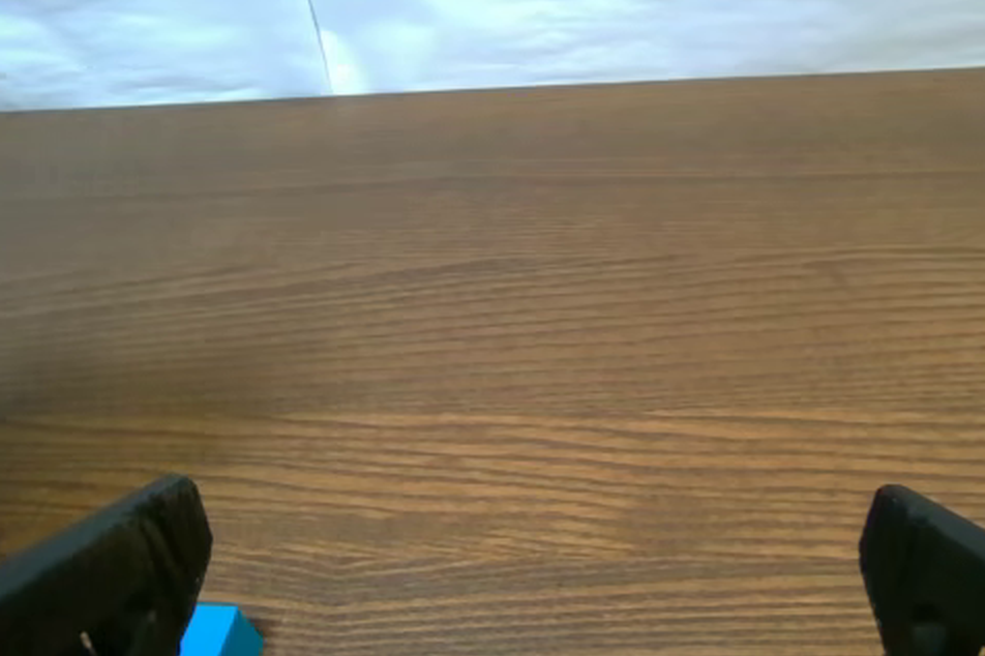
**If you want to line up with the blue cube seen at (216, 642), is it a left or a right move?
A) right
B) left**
B) left

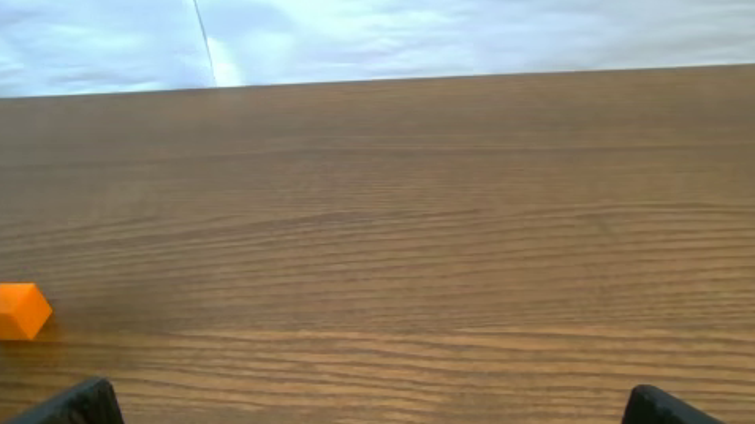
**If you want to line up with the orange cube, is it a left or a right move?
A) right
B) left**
B) left

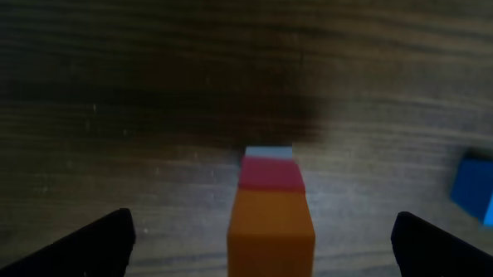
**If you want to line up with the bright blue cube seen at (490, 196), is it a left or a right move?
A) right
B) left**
A) right

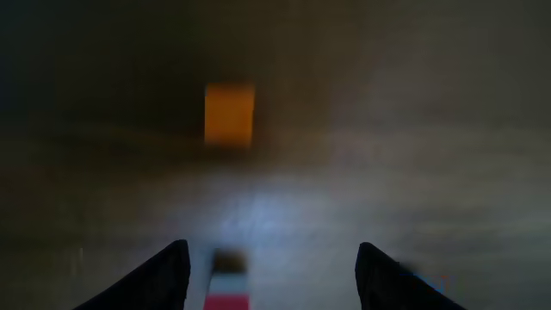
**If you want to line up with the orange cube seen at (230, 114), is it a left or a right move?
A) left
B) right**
A) left

